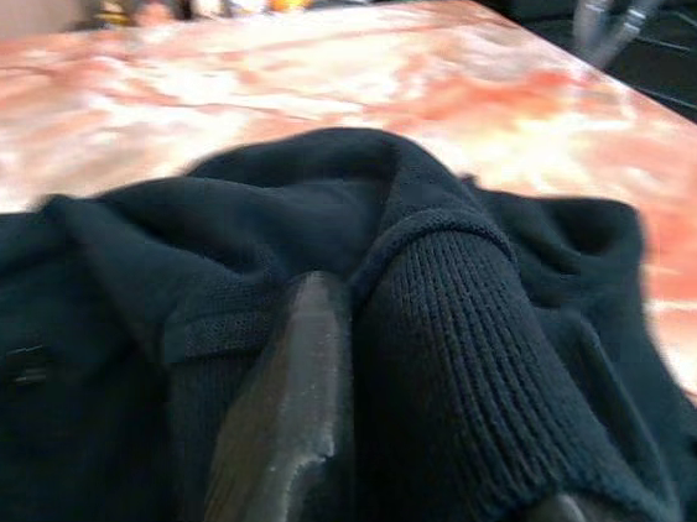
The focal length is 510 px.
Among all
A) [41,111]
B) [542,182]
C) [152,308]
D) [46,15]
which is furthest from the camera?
[46,15]

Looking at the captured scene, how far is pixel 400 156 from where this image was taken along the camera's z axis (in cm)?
13.7

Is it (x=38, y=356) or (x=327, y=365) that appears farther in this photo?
(x=38, y=356)

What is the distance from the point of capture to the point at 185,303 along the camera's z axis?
9.9cm

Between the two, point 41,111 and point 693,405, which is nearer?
point 693,405

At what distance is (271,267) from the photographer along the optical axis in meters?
0.108

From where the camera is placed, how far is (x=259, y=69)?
19.60 inches

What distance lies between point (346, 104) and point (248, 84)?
0.108 meters

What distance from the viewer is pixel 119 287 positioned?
0.108m

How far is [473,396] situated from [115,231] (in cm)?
9.5

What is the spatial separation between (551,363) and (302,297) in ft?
0.126

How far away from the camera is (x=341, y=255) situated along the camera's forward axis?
0.373 ft

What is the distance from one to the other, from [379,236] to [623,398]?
5.4 centimetres

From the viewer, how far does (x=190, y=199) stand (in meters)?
0.127

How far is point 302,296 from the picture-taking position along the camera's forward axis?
0.081 m

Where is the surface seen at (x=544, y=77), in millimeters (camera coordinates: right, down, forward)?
(180, -169, 459)

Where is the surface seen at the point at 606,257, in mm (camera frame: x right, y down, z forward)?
(70, -1, 135)

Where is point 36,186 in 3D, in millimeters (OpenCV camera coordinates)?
(-202, -48, 321)

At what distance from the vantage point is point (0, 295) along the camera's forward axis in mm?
120

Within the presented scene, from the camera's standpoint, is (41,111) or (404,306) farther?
(41,111)

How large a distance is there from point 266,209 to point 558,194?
0.219 meters

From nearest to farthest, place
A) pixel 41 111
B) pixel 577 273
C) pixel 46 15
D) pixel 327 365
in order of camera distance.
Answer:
pixel 327 365 < pixel 577 273 < pixel 41 111 < pixel 46 15

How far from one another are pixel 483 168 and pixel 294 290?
25.7 centimetres
